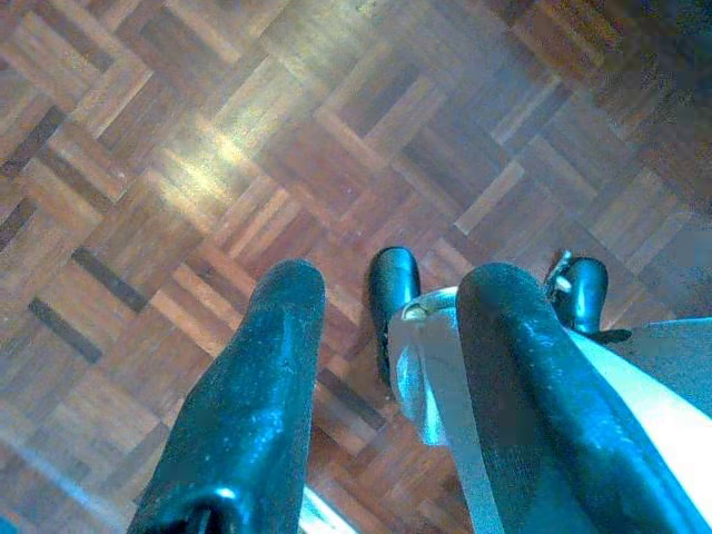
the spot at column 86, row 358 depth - 26.3 inches
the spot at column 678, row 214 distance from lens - 25.9 inches
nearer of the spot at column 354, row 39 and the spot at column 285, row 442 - the spot at column 285, row 442
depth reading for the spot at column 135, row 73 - 25.2 inches
